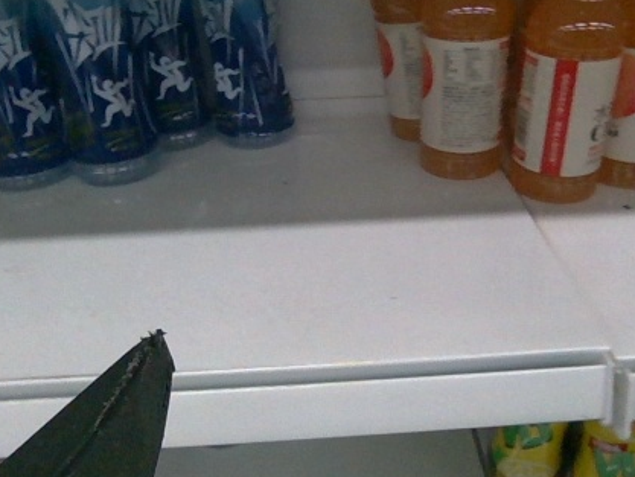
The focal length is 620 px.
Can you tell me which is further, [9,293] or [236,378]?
[9,293]

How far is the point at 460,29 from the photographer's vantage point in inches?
15.85

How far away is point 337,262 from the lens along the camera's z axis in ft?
1.25

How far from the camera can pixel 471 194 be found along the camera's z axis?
1.449 feet

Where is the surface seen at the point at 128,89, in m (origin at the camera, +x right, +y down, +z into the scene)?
(-0.138, -0.110, 0.460)

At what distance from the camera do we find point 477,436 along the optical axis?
24.30 inches

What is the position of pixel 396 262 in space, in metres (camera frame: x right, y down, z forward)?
(0.049, 0.015, 0.376)

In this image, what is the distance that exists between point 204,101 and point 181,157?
0.175 ft

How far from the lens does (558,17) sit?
1.226ft

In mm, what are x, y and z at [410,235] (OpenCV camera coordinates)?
(62, -2, 401)

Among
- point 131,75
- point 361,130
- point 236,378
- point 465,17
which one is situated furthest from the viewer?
point 361,130

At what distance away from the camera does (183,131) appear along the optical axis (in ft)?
1.73

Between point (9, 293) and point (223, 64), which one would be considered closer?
point (9, 293)

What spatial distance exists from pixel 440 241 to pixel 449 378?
11.8 centimetres

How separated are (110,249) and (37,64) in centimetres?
15.7

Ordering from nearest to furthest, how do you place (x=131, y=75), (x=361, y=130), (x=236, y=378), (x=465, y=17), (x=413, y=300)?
(x=236, y=378), (x=413, y=300), (x=465, y=17), (x=131, y=75), (x=361, y=130)

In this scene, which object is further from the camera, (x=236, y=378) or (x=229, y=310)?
(x=229, y=310)

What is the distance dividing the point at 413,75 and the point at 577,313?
0.788 feet

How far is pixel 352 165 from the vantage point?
49.4 cm

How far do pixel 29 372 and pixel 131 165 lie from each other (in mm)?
208

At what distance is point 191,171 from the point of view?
0.50 meters

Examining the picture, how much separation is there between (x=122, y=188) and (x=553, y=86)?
323 millimetres

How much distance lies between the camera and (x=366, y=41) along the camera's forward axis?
1.808 feet
